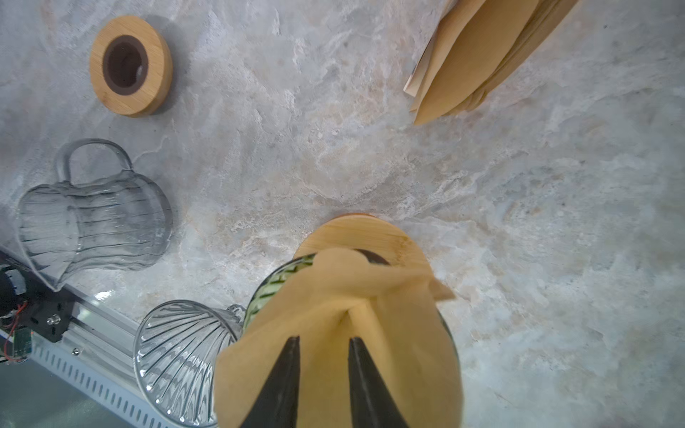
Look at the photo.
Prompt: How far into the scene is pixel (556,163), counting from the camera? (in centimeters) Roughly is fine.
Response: 22 cm

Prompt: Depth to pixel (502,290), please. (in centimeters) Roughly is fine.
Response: 24 cm

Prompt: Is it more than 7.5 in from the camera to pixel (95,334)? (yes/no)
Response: Yes

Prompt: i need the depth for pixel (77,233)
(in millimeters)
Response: 210 mm

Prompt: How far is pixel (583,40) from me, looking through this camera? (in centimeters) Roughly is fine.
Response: 21 cm

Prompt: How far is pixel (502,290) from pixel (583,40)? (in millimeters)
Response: 222 mm

